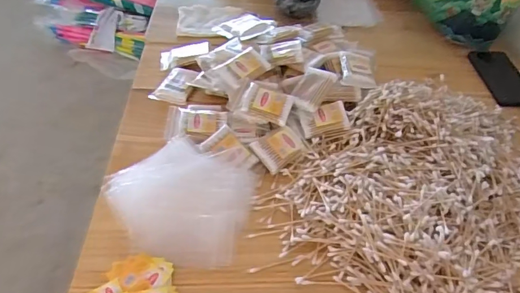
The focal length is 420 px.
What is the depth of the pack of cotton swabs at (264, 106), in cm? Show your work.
Edge pixels: (229, 96), (286, 121)
Physical size ≈ 9.7 cm
Size in pixels = √((286 − 229)² + (121 − 96)²) = 62 px
Depth = focal length × physical size ÷ size in pixels = 420 × 9.7 ÷ 62 = 65.7 cm
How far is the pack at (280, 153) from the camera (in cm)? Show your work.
Edge pixels: (260, 161), (296, 133)
Physical size ≈ 6.6 cm
Size in pixels = √((296 − 260)² + (161 − 133)²) = 46 px
Depth = focal length × physical size ÷ size in pixels = 420 × 6.6 ÷ 46 = 60.3 cm
